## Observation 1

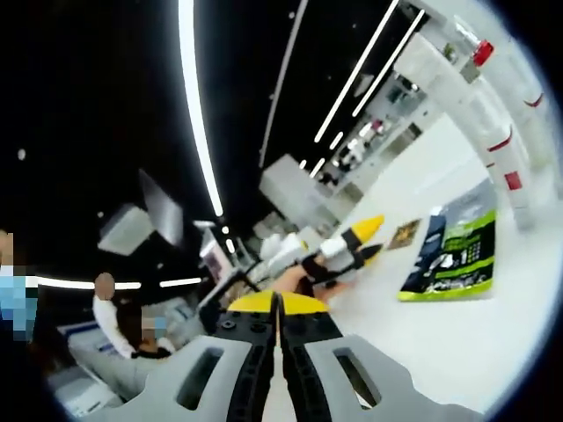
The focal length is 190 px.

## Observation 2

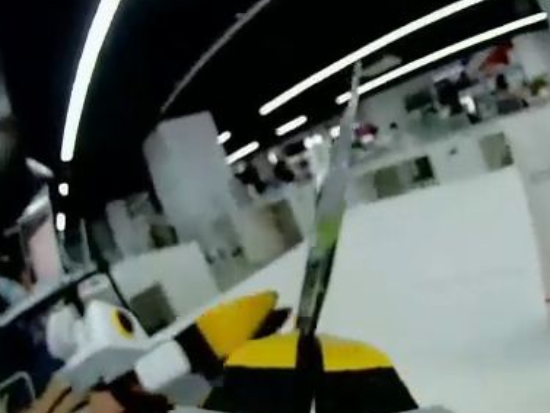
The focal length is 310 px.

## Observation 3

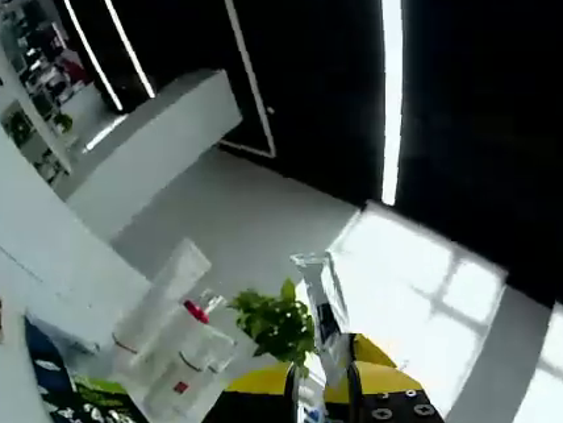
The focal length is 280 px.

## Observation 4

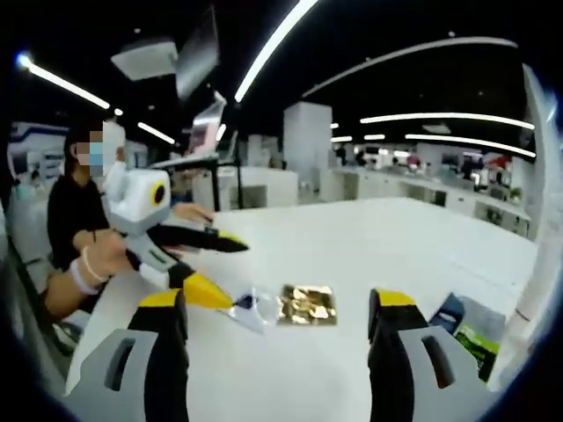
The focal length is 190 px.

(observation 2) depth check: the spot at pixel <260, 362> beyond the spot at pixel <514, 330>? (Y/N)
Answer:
N
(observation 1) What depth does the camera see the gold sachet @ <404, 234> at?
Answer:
28.0 centimetres
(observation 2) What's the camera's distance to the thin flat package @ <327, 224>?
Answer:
9.1 centimetres
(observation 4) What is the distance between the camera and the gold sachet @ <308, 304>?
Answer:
20.0 centimetres
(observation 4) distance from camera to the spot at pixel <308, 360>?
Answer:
12.4 centimetres
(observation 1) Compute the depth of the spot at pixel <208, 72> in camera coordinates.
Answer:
177.0 centimetres
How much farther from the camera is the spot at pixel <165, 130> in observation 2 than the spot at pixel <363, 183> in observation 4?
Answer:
136.7 centimetres
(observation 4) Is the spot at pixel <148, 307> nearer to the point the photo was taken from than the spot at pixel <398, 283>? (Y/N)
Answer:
Y
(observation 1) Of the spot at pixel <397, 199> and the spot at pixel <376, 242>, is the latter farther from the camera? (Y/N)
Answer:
N
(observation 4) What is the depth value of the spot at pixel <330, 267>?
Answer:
28.0 centimetres
